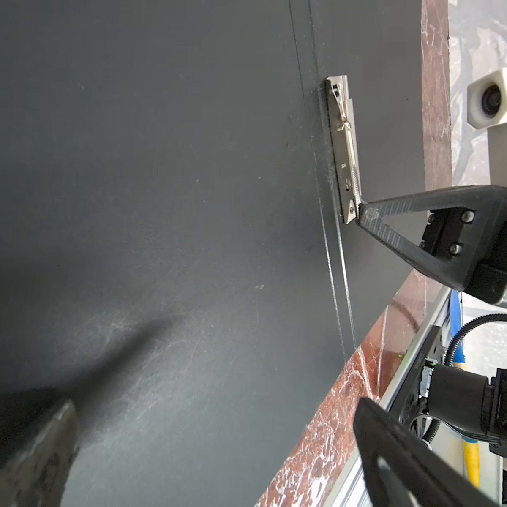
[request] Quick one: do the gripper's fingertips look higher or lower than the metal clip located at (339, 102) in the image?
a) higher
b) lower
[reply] b
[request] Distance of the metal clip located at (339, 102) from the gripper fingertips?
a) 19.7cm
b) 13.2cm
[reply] a
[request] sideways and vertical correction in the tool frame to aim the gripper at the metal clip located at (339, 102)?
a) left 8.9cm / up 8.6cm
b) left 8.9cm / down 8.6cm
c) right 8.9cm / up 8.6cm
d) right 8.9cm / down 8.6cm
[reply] c
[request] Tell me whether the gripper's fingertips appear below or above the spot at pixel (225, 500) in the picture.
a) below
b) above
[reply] b
